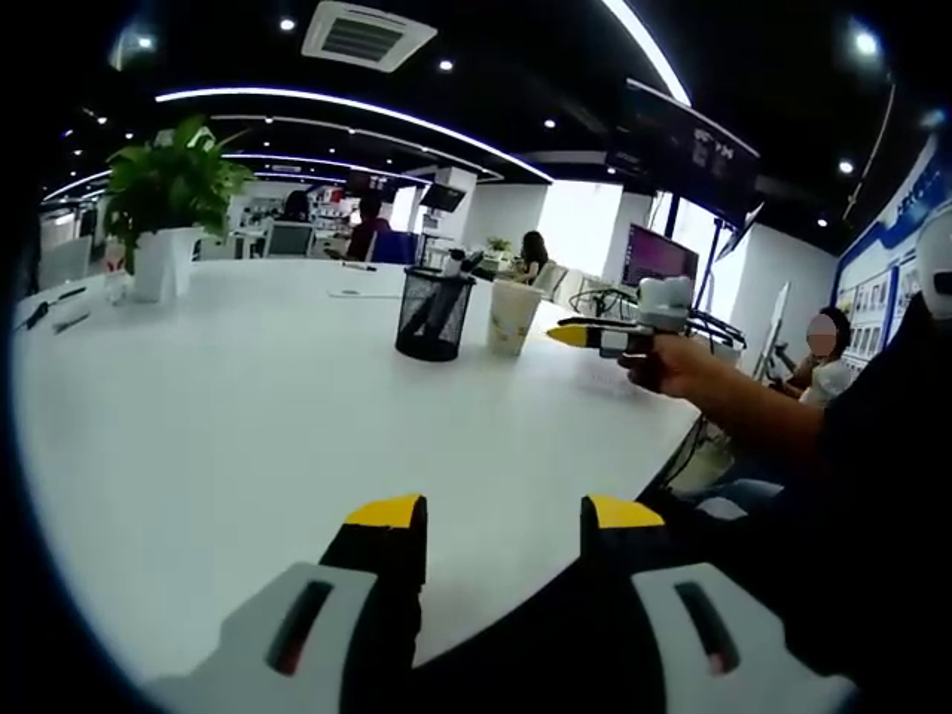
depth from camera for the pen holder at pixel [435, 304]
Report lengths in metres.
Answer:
It's about 0.339 m away.
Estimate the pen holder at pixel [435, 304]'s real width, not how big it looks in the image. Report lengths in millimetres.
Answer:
75 mm or so.
